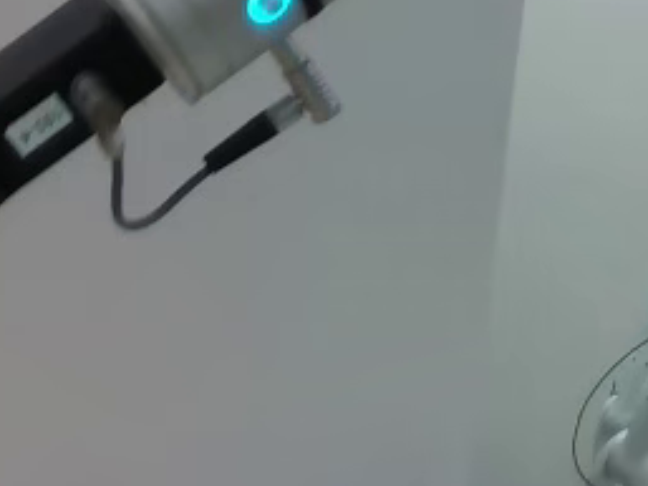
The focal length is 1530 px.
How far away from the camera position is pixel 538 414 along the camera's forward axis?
2.56m

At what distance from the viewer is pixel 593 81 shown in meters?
2.50

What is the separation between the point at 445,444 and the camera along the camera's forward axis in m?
0.80

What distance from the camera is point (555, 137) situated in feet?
8.26

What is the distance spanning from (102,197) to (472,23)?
21.3cm

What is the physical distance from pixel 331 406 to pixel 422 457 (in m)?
0.05

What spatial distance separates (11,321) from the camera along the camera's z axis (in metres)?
0.82

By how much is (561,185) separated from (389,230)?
1.76 metres

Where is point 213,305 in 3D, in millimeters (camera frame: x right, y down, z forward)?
(-59, 33, 808)

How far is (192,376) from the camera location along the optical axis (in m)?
0.81

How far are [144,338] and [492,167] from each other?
0.20m

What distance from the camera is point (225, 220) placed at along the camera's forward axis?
80.5 cm

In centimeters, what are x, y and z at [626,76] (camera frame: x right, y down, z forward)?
(48.7, -26.8, 249.2)

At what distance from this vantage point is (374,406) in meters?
0.80

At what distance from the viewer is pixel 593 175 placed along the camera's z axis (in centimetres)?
251.4

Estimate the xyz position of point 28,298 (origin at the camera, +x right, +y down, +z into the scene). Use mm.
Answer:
(-157, 30, 817)

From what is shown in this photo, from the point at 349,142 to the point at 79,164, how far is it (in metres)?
0.14

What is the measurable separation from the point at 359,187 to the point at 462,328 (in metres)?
0.09
